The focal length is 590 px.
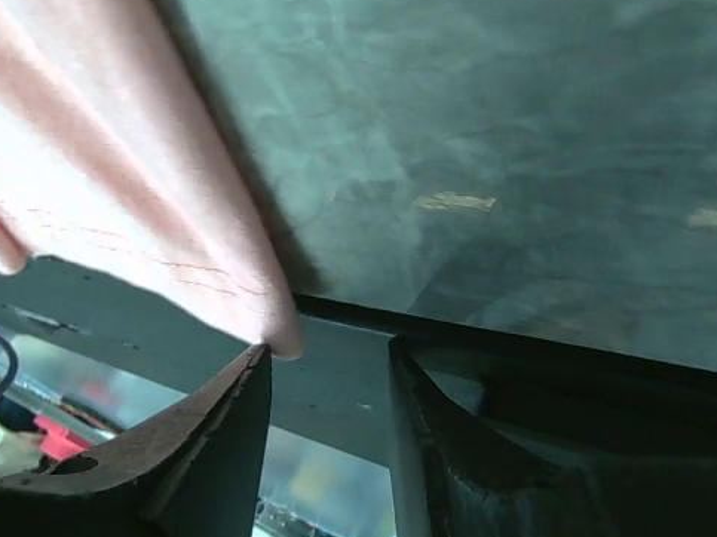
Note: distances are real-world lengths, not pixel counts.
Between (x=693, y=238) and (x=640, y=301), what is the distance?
0.058ft

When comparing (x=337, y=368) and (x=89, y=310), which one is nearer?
(x=337, y=368)

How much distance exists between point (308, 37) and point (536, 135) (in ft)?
0.103

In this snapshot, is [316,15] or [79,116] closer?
[316,15]

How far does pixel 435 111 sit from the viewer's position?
7.6 centimetres

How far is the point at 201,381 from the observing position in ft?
0.915

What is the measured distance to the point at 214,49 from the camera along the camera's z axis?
85 millimetres

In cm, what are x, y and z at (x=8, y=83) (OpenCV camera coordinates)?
(-6.8, -3.6, 11.2)

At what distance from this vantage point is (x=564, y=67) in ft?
0.205

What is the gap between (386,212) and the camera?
0.100 m

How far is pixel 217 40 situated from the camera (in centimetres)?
8.3

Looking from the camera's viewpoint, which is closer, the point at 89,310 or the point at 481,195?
the point at 481,195

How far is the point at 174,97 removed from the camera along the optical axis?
0.306ft

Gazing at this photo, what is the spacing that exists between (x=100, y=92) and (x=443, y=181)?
0.190 feet

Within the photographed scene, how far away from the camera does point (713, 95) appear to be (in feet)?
0.190

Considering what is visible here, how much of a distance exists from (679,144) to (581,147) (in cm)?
1.0

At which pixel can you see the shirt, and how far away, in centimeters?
(40,125), 11.8 centimeters

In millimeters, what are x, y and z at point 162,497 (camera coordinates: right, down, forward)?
(-23, 27, 67)
